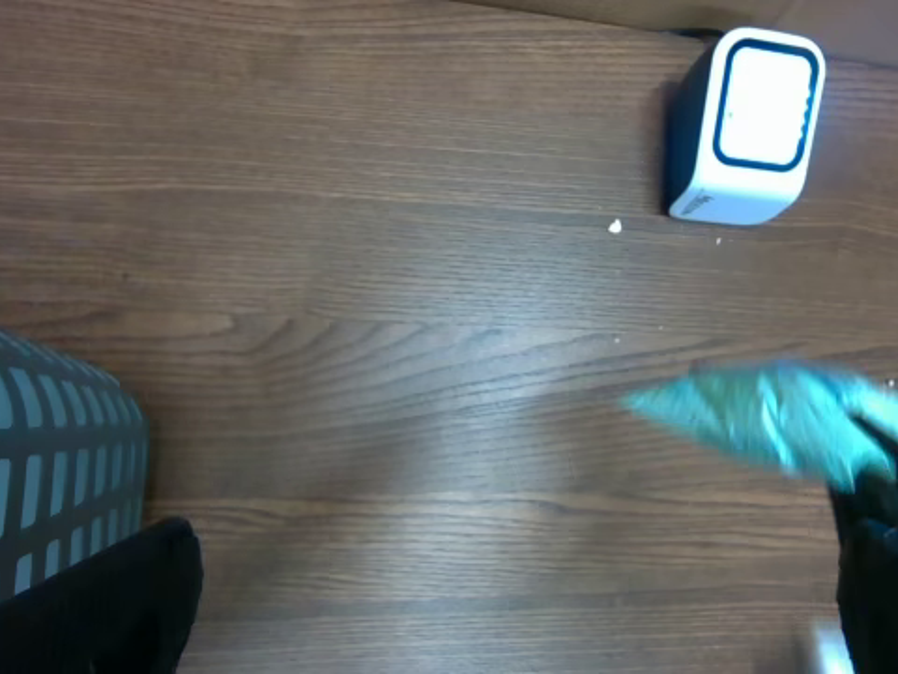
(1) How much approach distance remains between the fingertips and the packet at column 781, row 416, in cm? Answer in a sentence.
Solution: The along-axis distance from the fingertips to the packet at column 781, row 416 works out to 14.8 cm.
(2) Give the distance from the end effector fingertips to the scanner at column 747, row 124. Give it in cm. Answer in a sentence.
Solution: Measured at the fingertips, my distance to the scanner at column 747, row 124 is 41.9 cm.
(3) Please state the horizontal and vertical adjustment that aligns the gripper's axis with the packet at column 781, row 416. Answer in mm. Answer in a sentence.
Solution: The in-plane displacement from the gripper axis to the packet at column 781, row 416 amounts to 115 mm right and 71 mm down.
